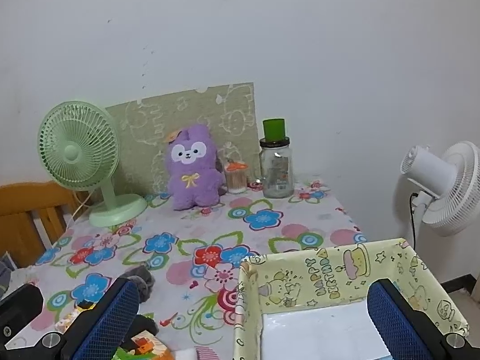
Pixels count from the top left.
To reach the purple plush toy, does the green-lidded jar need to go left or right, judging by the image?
Left.
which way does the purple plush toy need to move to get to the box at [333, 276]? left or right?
Right.
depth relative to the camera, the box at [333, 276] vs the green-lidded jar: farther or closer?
Closer.
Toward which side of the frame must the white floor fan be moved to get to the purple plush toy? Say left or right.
Left.
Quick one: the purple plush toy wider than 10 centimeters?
Yes.
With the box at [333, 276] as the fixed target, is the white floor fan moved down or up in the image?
Down.
